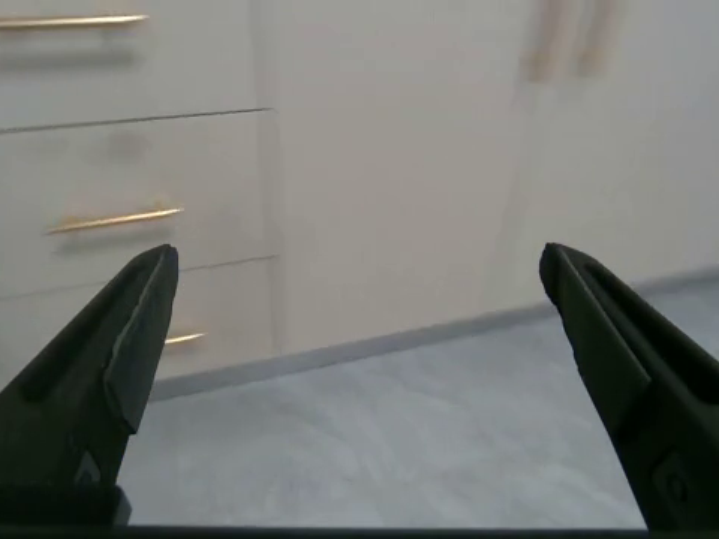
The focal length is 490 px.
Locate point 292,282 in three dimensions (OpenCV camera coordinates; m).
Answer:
(-0.119, 0.022, 0.855)

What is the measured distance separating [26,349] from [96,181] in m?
0.321

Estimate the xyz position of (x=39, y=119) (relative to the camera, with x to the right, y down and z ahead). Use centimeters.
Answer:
(-37.4, -17.6, 54.4)

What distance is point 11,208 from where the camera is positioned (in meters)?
0.592

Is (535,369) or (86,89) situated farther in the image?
(535,369)

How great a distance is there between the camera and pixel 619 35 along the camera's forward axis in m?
0.776

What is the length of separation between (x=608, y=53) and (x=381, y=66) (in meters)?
0.385

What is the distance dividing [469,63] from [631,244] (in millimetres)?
669

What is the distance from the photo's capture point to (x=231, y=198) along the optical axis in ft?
2.311

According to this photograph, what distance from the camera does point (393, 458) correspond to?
87.1 centimetres

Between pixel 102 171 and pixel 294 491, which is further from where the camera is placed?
pixel 294 491

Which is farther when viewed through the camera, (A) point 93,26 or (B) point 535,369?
(B) point 535,369

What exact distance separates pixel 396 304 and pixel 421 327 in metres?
0.108

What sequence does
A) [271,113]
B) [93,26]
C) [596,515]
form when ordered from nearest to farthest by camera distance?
[93,26] → [271,113] → [596,515]

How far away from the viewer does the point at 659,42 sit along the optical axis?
814mm

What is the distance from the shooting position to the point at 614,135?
2.998ft

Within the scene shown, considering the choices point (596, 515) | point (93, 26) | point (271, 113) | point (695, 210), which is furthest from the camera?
point (695, 210)

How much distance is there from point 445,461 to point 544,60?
0.678m

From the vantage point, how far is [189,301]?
2.599 feet

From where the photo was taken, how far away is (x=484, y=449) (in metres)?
0.896

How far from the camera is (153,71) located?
56.2cm

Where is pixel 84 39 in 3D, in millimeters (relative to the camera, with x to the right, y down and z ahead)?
(-303, -254, 516)

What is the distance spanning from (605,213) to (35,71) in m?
1.021
